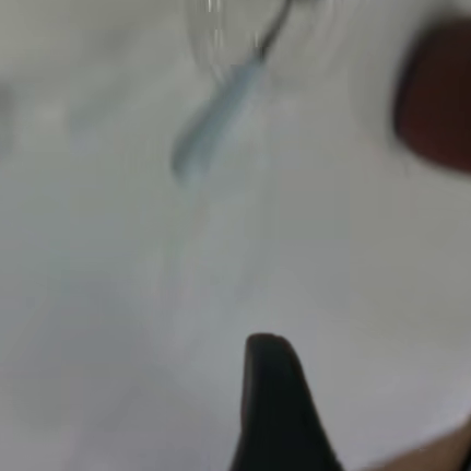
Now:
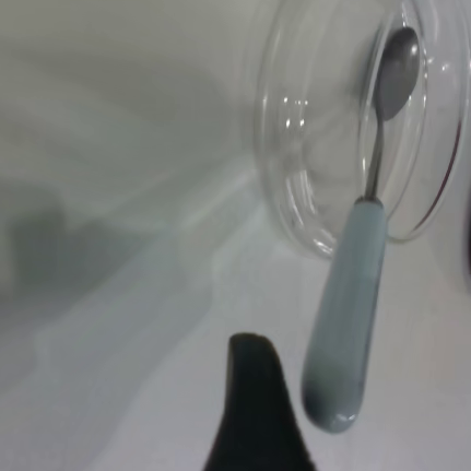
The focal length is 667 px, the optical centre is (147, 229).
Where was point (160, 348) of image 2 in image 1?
[103, 156]
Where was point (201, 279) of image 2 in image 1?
[137, 112]
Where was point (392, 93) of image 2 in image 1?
out of view
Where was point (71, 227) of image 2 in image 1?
[40, 62]
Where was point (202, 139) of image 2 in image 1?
[141, 8]
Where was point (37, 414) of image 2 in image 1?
[15, 184]
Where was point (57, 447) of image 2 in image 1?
[28, 209]
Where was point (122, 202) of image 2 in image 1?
[77, 49]
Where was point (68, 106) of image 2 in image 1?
out of view
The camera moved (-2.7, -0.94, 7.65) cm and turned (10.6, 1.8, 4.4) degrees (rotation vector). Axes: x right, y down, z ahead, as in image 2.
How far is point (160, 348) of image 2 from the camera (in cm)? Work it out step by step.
Match in image 1: (103, 156)
Lens distortion: small
Corrected for the turn = (103, 156) rotated by (-10.6, -1.8, -4.4) degrees = (81, 284)
Parallax in x = 81 − 160 = -79 px
Pixels from centre = 81 − 147 = -66 px
Depth = (focal length × move right − pixels from centre × move ahead) / parallax = (667 × (-2.7) − (-66) × 7.65) / (-79) = (-1800.9 − (-504.9)) / (-79) = -1296 / (-79) = 16.4 cm
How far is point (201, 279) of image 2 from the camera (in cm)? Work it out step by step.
Match in image 1: (137, 112)
Lens distortion: small
Corrected for the turn = (137, 112) rotated by (-10.6, -1.8, -4.4) degrees = (112, 238)
Parallax in x = 112 − 201 = -89 px
Pixels from centre = 112 − 147 = -35 px
Depth = (focal length × move right − pixels from centre × move ahead) / parallax = (667 × (-2.7) − (-35) × 7.65) / (-89) = (-1800.9 − (-267.75)) / (-89) = -1533.15 / (-89) = 17.2 cm
